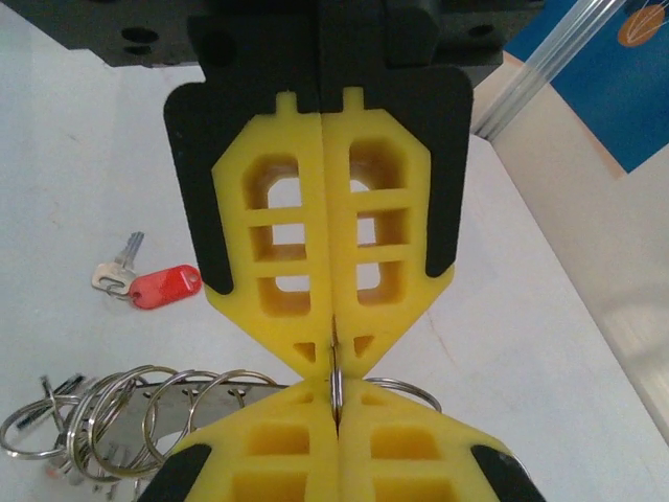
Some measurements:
Is it a move to the right to line the TCP up with the red-tagged key near x=165, y=287?
Options: Yes | No
No
Project the fingertip-to-red-tagged key near x=165, y=287 vector onto the approach axis: how long is it?
Options: 0.063 m | 0.098 m | 0.243 m | 0.155 m
0.155 m
